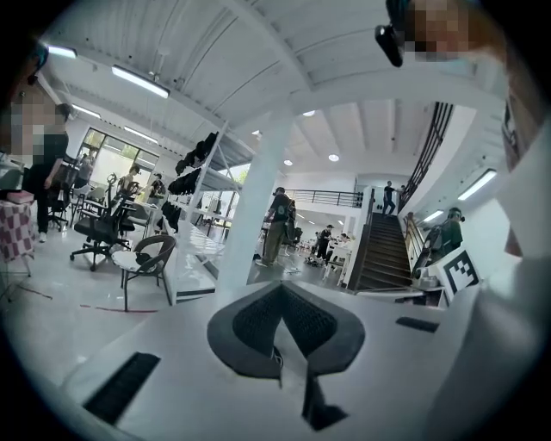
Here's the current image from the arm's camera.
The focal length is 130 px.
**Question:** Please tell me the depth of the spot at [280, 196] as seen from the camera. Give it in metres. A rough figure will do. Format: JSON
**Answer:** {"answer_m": 2.4}

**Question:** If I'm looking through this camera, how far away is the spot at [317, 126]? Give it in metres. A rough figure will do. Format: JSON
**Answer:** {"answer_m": 5.2}

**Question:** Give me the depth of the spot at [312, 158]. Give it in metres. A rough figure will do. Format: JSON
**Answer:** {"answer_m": 7.3}

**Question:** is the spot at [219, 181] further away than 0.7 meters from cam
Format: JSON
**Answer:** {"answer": true}

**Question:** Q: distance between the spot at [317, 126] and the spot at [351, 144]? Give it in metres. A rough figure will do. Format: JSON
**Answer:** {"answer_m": 2.1}

